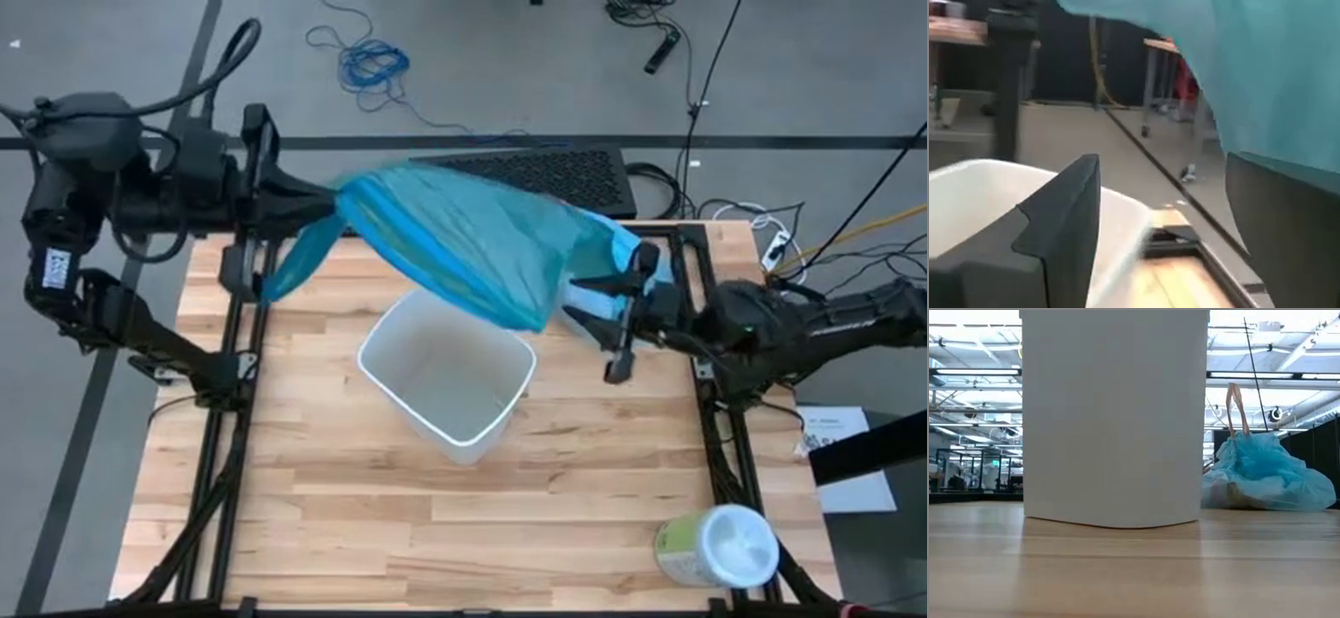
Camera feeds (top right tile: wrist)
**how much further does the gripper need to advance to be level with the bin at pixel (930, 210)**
18.3 centimetres

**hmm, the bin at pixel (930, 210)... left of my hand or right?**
left

